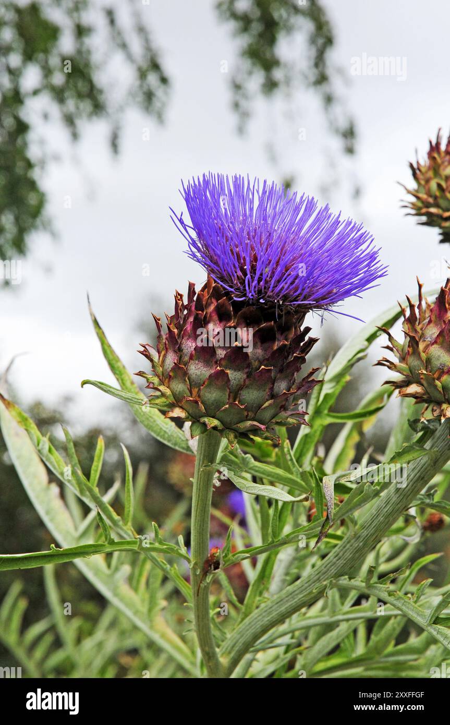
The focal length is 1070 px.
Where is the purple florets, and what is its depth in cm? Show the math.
Location: (275, 243)
Endpoints: (171, 209), (377, 279)
Span in the image = √((377 - 171)² + (279 - 209)²) = 218 px
Actual span ≈ 8.1 cm
Depth = focal length · actual span / span in the image = 1070 · 8.1 / 218 = 39.8 cm
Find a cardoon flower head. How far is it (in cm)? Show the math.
Location: (244, 305)
Endpoints: (198, 433), (294, 194)
Span in the image = √((294 - 198)² + (433 - 194)²) = 258 px
Actual span ≈ 9.6 cm
Depth = focal length · actual span / span in the image = 1070 · 9.6 / 258 = 39.8 cm
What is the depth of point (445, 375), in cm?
39.6
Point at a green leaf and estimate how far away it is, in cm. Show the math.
Location: (141, 412)
Endpoints: (89, 304), (185, 452)
Span in the image = √((185 - 89)² + (452 - 304)²) = 176 px
Actual span ≈ 7.2 cm
Depth = focal length · actual span / span in the image = 1070 · 7.2 / 176 = 43.8 cm
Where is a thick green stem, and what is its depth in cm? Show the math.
Location: (204, 546)
Endpoints: (204, 435), (210, 676)
Span in the image = √((210 - 204)² + (676 - 435)²) = 241 px
Actual span ≈ 9.1 cm
Depth = focal length · actual span / span in the image = 1070 · 9.1 / 241 = 40.4 cm
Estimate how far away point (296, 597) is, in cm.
41.1
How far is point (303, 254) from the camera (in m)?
0.40
